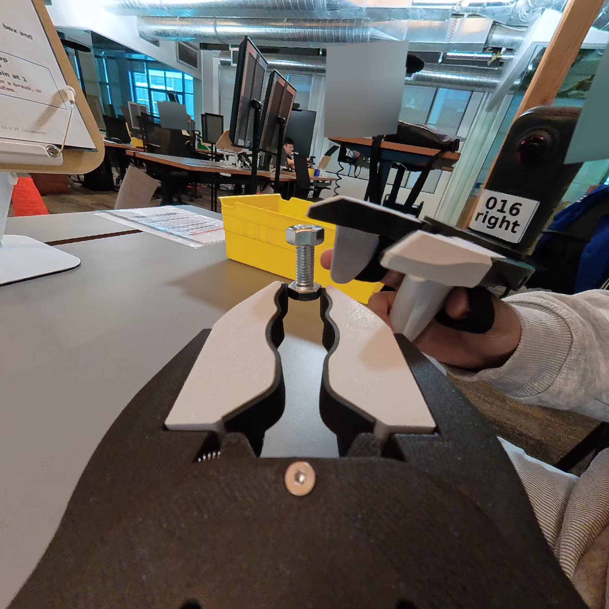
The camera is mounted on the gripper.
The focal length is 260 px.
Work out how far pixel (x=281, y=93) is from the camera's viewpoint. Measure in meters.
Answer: Depth: 1.23 m.
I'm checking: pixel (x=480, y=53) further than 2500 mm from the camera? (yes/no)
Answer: Yes.
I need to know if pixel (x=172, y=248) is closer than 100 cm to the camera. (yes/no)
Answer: Yes.
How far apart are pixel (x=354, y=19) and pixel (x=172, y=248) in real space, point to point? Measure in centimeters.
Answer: That's roughly 544 cm.
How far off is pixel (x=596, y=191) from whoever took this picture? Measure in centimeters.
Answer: Roughly 165 cm from the viewpoint.
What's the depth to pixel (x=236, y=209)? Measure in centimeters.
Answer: 40 cm.
